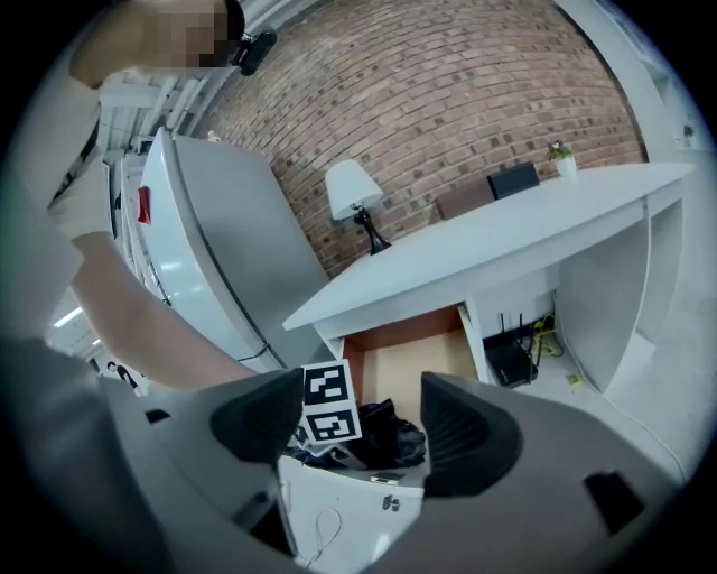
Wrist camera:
the surface at (245, 213) distance from viewpoint (centimeters):
51.5
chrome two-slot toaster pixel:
Can't see any chrome two-slot toaster
